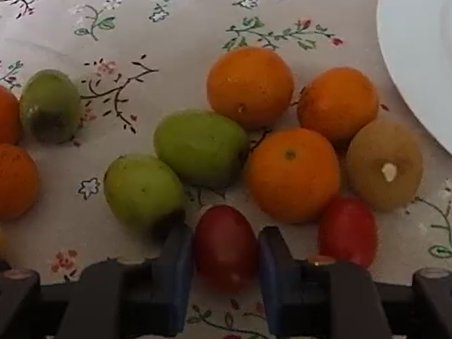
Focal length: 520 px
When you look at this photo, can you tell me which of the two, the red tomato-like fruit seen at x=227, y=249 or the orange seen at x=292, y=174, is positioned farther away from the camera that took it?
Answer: the orange
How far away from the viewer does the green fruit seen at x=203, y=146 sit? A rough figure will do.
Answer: 7 inches
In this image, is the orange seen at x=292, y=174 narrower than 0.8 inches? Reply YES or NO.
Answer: NO
